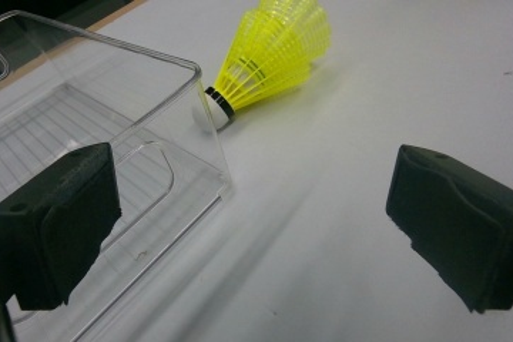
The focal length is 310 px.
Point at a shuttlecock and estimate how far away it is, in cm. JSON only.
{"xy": [272, 53], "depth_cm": 21.0}
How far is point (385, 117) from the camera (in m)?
0.197
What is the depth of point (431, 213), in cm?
7.6
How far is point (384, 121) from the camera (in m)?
0.195
